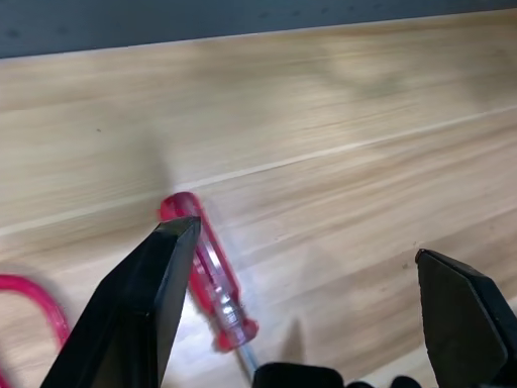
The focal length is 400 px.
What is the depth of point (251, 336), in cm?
19.9
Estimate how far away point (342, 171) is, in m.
0.26
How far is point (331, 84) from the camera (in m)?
0.28
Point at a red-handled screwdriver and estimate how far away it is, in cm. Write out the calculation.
Location: (212, 280)
Edge pixels: (194, 295), (234, 276)
Apparent size = √((234 - 194)² + (295 - 276)²) = 44 px
True size ≈ 2.2 cm
Depth = focal length × true size / apparent size = 400 × 2.2 / 44 = 20.0 cm
